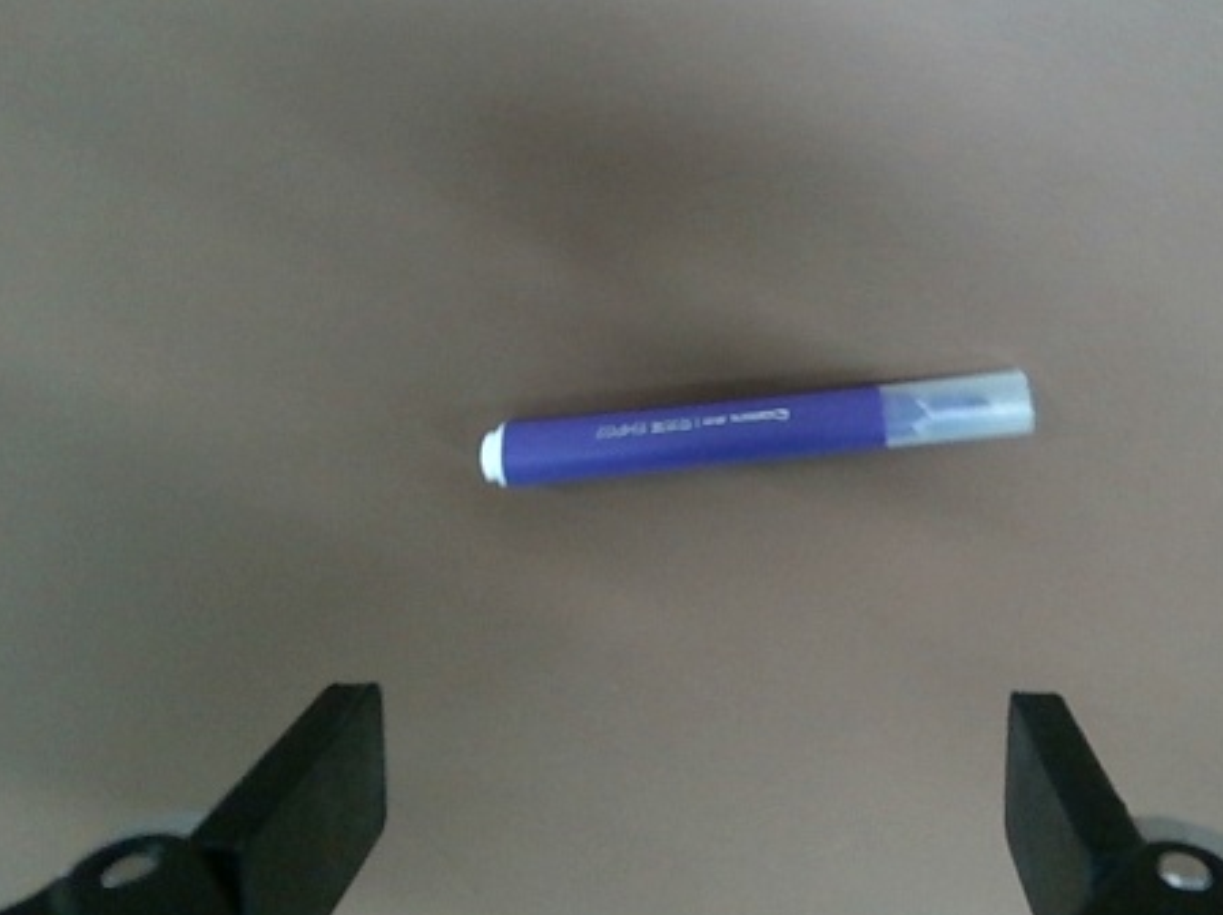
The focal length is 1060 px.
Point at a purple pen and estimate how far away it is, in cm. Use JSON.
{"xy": [755, 428], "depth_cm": 25.1}
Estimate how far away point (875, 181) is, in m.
0.236
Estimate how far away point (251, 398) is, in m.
0.252
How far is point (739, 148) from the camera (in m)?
0.233
